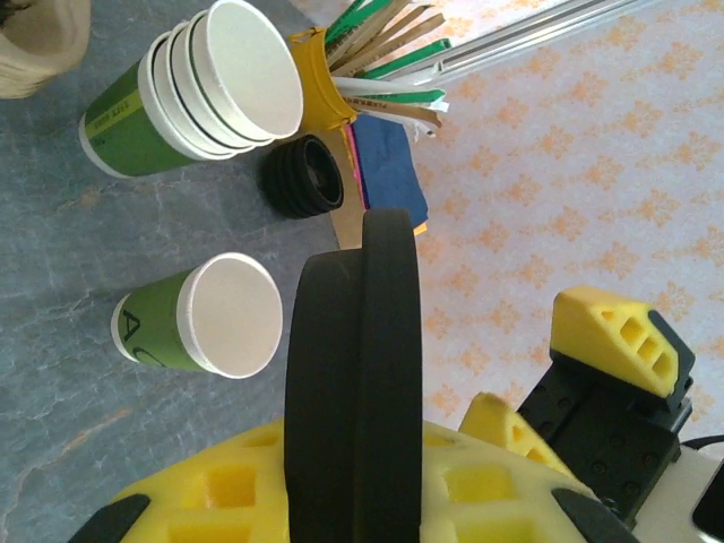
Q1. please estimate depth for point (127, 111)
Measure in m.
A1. Maybe 0.30 metres.

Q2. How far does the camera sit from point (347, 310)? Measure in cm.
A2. Depth: 8 centimetres.

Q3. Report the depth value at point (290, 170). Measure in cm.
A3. Around 48 centimetres.

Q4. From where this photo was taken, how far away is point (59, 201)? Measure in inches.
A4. Around 13 inches.

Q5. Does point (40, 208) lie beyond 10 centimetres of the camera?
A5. Yes

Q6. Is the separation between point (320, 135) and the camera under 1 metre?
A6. Yes

